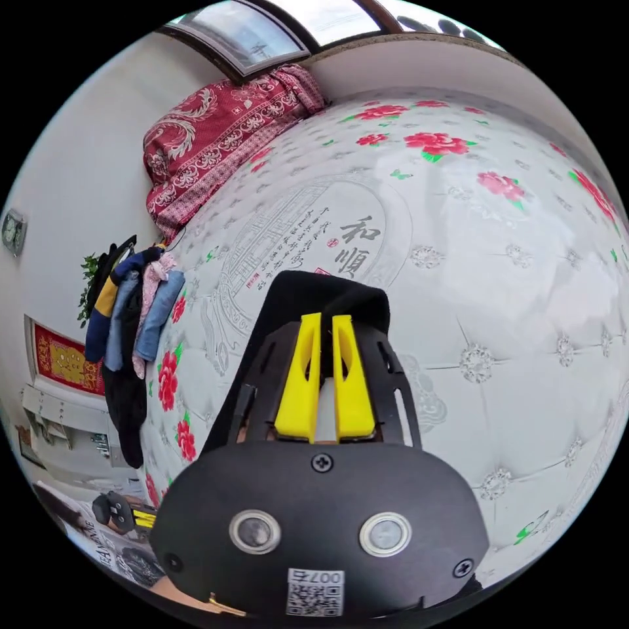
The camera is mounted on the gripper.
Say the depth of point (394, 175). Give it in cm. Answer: About 20.0 cm.
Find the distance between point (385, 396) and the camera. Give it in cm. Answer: About 6.6 cm from the camera.
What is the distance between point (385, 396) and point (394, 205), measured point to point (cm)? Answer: About 21.7 cm, straight-line.
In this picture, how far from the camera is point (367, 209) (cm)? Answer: It's about 20.1 cm away.
